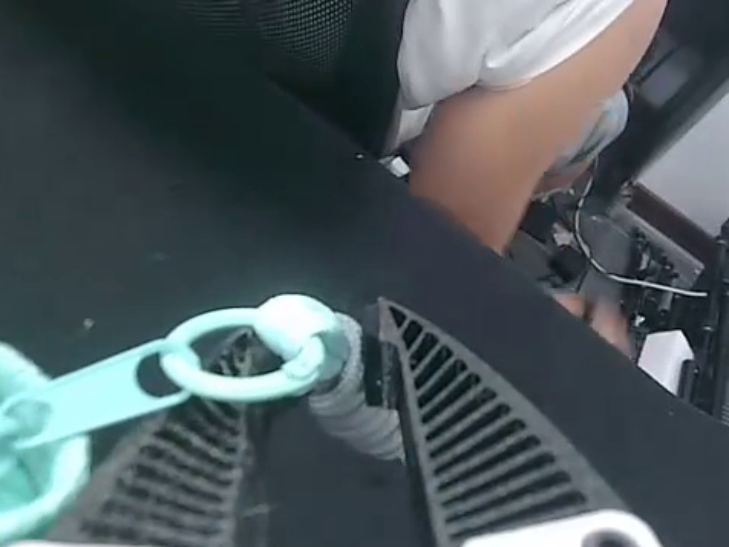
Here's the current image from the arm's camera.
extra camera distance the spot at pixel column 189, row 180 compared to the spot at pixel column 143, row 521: 25 cm
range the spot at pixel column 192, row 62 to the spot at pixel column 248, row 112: 4 cm
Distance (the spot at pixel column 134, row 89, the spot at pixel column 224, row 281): 11 cm
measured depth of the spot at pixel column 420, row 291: 34 cm
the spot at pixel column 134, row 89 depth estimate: 35 cm
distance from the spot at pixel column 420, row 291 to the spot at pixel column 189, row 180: 12 cm
